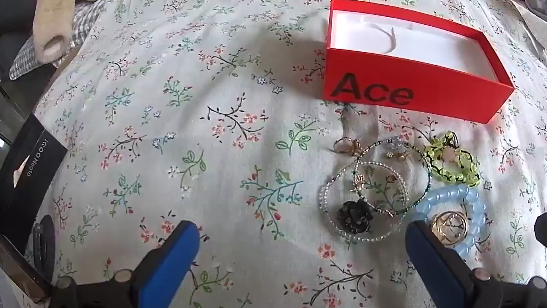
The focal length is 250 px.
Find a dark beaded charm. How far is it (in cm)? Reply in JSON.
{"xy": [353, 215], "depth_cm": 16.0}
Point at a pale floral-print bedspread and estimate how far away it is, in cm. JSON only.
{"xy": [188, 109], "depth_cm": 20.5}
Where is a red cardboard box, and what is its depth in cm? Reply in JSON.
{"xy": [453, 75], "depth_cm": 16.0}
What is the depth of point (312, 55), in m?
0.25
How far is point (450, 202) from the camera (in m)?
0.16
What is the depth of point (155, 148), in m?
0.19
